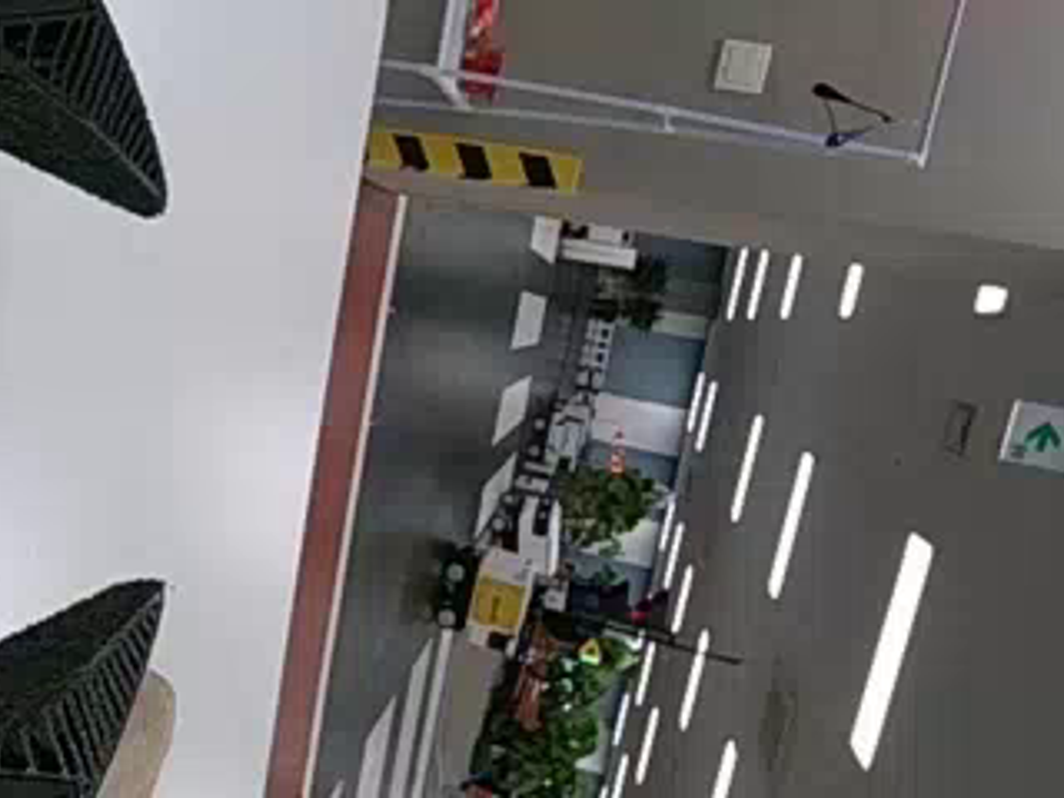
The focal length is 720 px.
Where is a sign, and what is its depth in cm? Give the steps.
Location: (1042, 440)
Opposite edges: (1038, 465), (1050, 406)
Apparent span = √((1050 - 1038)² + (465 - 406)²) = 60 px
Real span ≈ 21.3 cm
Distance = focal length × real span / apparent span = 720 × 21.3 / 60 = 255.6 cm
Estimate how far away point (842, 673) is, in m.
4.309
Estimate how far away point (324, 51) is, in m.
0.447
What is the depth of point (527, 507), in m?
7.442
